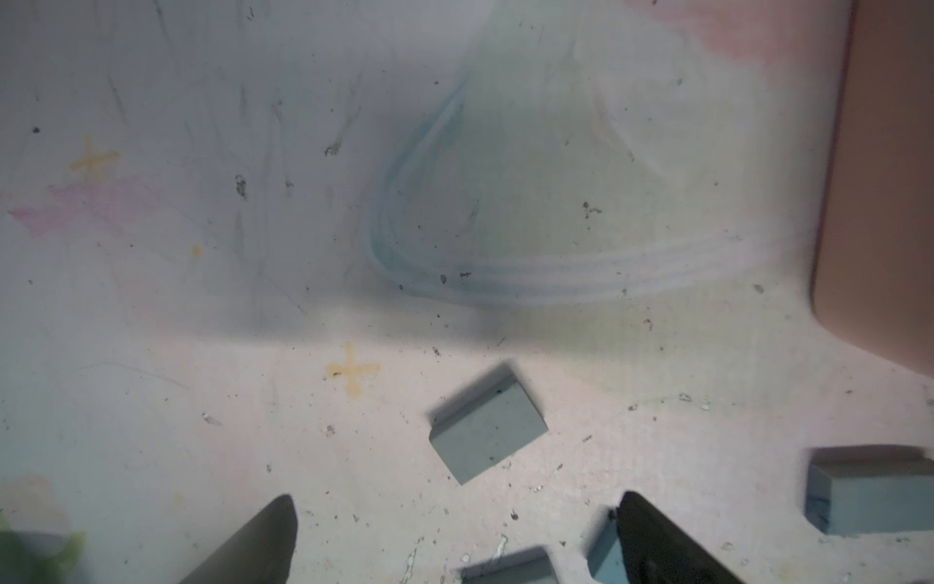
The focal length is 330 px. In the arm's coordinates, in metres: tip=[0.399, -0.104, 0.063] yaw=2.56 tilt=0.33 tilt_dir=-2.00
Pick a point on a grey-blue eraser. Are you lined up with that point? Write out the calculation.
Grey-blue eraser: at (604, 558)
Going straight down, the gripper lands at: (461, 429)
Gap right in the picture ~ 0.061 m
Gap up in the picture ~ -0.054 m
Picture right, in the arm's axes = (cos(yaw), sin(yaw)) = (cos(2.56), sin(2.56)) = (-0.836, 0.549)
Picture up, in the arm's axes = (-sin(yaw), cos(yaw)) = (-0.549, -0.836)
Move = gap right * picture right + gap up * picture up = 0.061 * (-0.836, 0.549) + (-0.054) * (-0.549, -0.836) = (-0.021, 0.079) m
New position = tip + move = (0.399, -0.104) + (-0.021, 0.079) = (0.378, -0.025) m
Distance to move = sqrt((-0.021)**2 + 0.079**2) = 0.082 m
Lined up (within 0.02 m)? 0.082 >= 0.02, so no
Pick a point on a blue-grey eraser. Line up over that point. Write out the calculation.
Blue-grey eraser: at (497, 422)
Going straight down, the gripper lands at: (461, 429)
Gap right in the picture ~ 0.015 m
Gap up in the picture ~ 0.003 m
Picture right, in the arm's axes = (cos(yaw), sin(yaw)) = (cos(2.56), sin(2.56)) = (-0.836, 0.549)
Picture up, in the arm's axes = (-sin(yaw), cos(yaw)) = (-0.549, -0.836)
Move = gap right * picture right + gap up * picture up = 0.015 * (-0.836, 0.549) + 0.003 * (-0.549, -0.836) = (-0.014, 0.006) m
New position = tip + move = (0.399, -0.104) + (-0.014, 0.006) = (0.385, -0.098) m
Distance to move = sqrt((-0.014)**2 + 0.006**2) = 0.015 m
Lined up before the move (within 0.02 m)? 0.015 < 0.02, so yes
